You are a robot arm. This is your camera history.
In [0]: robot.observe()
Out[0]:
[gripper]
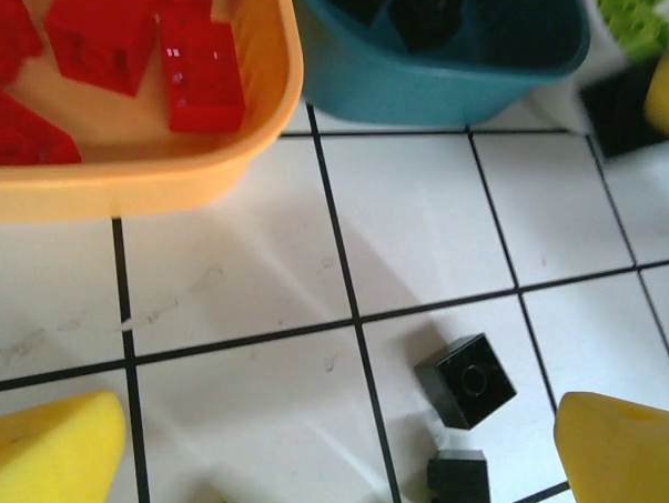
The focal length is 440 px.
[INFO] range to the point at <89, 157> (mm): 188
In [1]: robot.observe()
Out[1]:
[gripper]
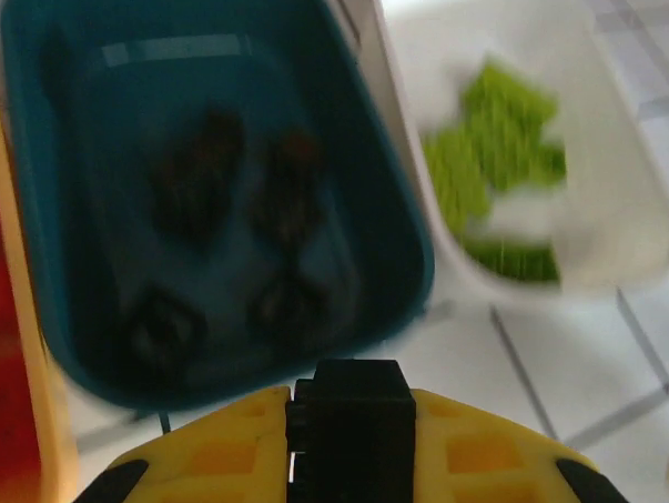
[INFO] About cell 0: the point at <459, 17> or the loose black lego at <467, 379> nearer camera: loose black lego at <467, 379>
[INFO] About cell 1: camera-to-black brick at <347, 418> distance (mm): 67
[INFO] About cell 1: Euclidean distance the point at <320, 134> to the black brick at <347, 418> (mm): 236
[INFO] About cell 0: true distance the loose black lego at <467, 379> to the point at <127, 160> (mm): 179
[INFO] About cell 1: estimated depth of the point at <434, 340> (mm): 261
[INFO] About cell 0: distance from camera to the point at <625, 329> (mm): 263
